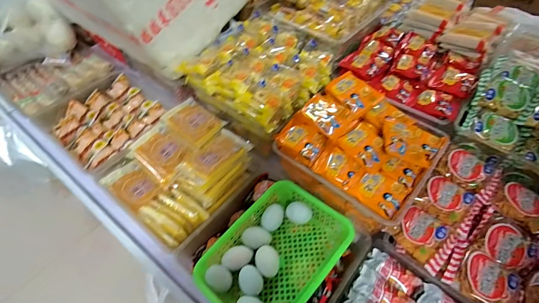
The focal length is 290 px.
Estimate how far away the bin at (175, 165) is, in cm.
70.7
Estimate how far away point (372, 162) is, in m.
0.617
